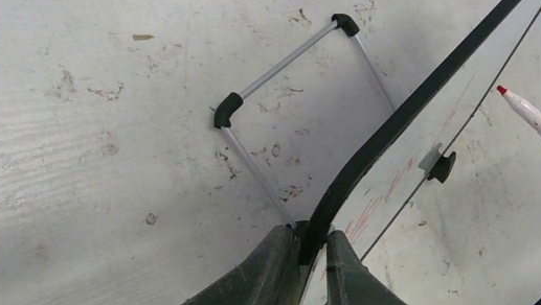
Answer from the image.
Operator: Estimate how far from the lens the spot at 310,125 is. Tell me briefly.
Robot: The spot at 310,125 sits about 346 millimetres away.
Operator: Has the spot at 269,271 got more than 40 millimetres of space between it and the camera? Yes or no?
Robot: Yes.
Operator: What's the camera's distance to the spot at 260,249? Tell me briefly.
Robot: Approximately 120 millimetres.
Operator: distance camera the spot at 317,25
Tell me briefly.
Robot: Roughly 361 millimetres from the viewpoint.
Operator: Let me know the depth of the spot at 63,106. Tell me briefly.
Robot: It's about 261 millimetres away.
